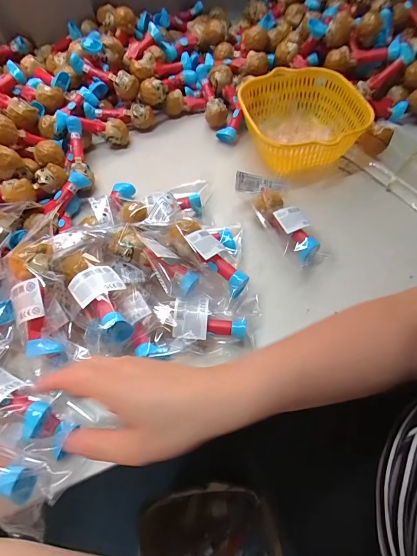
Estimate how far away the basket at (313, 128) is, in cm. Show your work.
Edge pixels: (241, 111), (374, 112)
Actual size ≈ 23.1 cm
Apparent size = √((374 - 241)² + (112 - 111)²) = 133 px
Focal length ≈ 320 px
Depth = focal length × actual size / apparent size = 320 × 23.1 / 133 = 55.6 cm
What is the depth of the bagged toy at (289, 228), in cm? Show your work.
Edge pixels: (261, 191), (322, 259)
Actual size ≈ 13.2 cm
Apparent size = √((322 - 261)² + (259 - 191)²) = 91 px
Depth = focal length × actual size / apparent size = 320 × 13.2 / 91 = 46.4 cm
